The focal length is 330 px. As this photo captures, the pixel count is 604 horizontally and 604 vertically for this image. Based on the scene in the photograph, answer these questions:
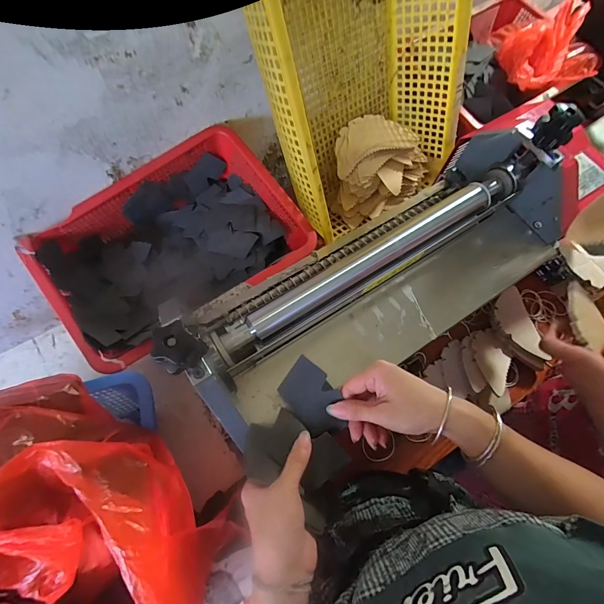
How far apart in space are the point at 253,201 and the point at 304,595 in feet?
1.834

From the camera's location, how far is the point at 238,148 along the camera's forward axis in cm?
58.7

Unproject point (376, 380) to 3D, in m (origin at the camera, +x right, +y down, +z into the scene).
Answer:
(0.076, 0.079, 0.335)

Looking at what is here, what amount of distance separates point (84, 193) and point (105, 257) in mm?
119

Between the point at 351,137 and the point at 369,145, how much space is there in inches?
1.46

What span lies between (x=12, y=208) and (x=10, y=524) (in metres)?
0.416

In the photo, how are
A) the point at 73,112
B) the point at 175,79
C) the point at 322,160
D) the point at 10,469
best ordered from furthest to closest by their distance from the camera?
1. the point at 322,160
2. the point at 175,79
3. the point at 73,112
4. the point at 10,469

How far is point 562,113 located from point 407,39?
35.3cm

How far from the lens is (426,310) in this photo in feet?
1.475

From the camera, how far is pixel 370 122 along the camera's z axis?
671 millimetres

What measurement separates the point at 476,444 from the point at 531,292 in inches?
19.95

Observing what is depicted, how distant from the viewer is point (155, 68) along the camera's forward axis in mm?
468

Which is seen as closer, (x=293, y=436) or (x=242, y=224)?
(x=293, y=436)

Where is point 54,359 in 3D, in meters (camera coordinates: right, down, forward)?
(-0.444, 0.104, 0.595)

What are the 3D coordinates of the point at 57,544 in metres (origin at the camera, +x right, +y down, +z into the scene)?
(-0.204, 0.202, 0.277)

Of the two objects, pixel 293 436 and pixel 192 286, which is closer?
pixel 293 436

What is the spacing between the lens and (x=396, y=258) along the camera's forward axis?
43.8 cm

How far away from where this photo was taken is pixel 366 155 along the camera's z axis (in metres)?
0.640

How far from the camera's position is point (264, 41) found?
16.93 inches

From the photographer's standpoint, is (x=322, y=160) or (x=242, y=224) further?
(x=322, y=160)

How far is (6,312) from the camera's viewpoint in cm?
63.0

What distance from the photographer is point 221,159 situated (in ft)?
2.109

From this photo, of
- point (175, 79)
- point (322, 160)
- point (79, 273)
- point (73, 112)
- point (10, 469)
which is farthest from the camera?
point (322, 160)
